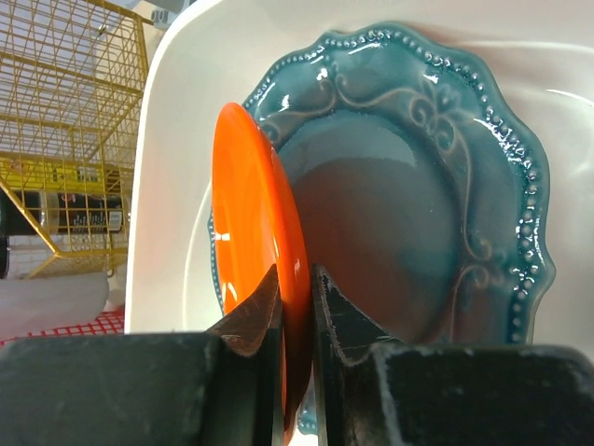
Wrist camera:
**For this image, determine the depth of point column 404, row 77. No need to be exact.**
6 in

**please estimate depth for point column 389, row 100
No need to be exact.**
6 in

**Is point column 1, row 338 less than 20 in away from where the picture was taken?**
yes

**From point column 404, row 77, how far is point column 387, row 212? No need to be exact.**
2 in

